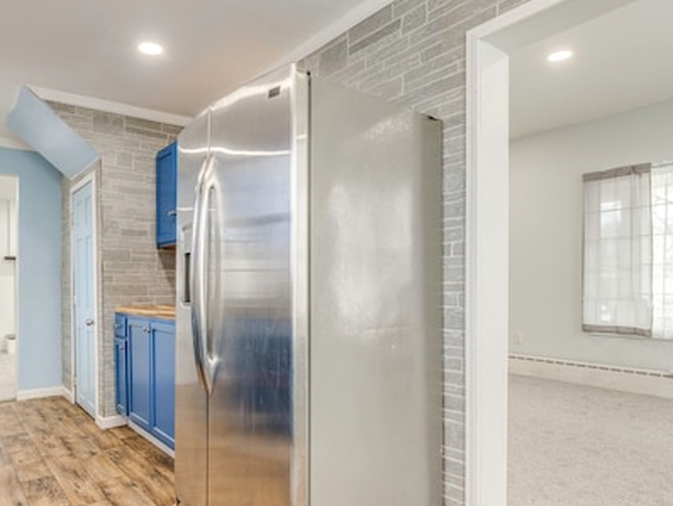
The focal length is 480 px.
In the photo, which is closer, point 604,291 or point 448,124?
point 448,124

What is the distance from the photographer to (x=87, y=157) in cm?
382

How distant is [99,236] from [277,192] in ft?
8.63

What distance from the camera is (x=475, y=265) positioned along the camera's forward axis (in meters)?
2.00

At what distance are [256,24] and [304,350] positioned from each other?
79.5 inches

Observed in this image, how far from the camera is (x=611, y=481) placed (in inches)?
107

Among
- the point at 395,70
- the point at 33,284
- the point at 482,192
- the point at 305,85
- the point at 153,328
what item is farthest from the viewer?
the point at 33,284

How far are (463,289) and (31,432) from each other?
10.9 ft

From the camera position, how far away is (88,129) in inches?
144

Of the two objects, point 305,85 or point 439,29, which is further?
point 439,29

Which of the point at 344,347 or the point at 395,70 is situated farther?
the point at 395,70

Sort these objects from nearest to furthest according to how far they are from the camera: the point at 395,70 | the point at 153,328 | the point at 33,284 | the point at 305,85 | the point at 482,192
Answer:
the point at 305,85 < the point at 482,192 < the point at 395,70 < the point at 153,328 < the point at 33,284

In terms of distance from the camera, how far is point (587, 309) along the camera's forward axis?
518 centimetres

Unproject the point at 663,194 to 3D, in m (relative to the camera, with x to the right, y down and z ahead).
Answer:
(2.92, -0.50, 4.79)

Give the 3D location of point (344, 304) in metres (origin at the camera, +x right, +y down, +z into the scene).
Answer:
(0.02, 0.19, 1.72)

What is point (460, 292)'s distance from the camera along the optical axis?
204cm

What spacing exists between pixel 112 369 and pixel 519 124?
15.3ft

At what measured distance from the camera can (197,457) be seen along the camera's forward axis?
6.53 ft

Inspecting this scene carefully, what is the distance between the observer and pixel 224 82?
3.54 metres

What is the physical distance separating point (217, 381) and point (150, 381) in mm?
1488

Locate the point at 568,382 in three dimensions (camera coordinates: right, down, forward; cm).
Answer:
(238, 138, 522)

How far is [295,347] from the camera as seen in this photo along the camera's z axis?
5.15 feet

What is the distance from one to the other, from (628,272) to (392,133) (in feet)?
13.0
